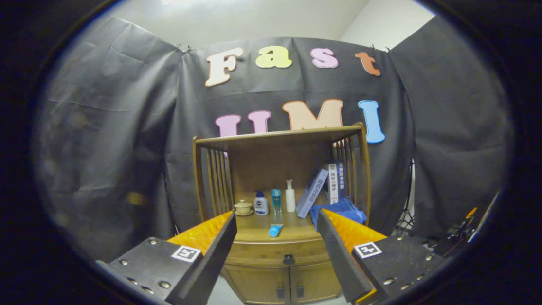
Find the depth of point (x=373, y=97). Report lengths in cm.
82
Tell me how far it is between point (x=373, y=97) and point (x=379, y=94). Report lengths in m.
0.07
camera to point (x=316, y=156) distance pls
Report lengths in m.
0.78
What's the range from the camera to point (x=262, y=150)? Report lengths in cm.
80
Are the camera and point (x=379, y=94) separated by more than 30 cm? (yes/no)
Yes
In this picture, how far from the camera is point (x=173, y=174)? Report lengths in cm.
72
